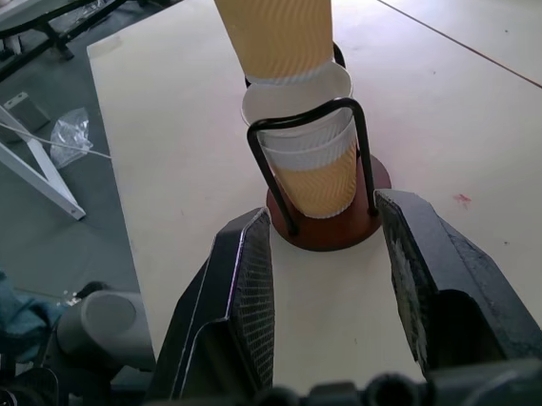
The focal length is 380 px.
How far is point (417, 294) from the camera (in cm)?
6.7
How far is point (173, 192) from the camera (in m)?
0.348
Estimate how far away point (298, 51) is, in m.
0.187
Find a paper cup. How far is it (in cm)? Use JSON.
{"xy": [273, 6], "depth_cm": 16.5}
